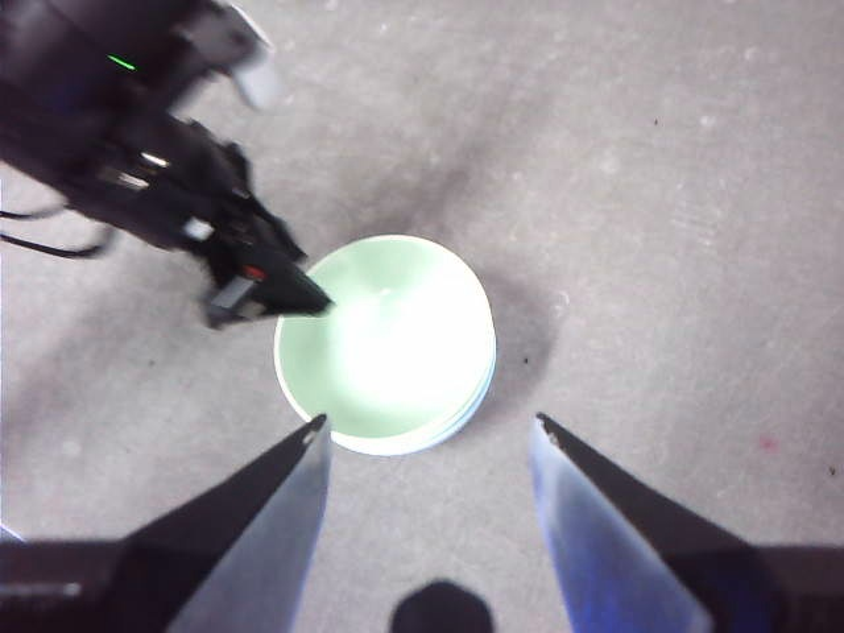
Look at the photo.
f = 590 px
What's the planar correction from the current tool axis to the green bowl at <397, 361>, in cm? Go 2.4 centimetres left and 11.2 centimetres down.
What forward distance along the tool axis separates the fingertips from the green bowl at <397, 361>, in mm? 267 millimetres or so.
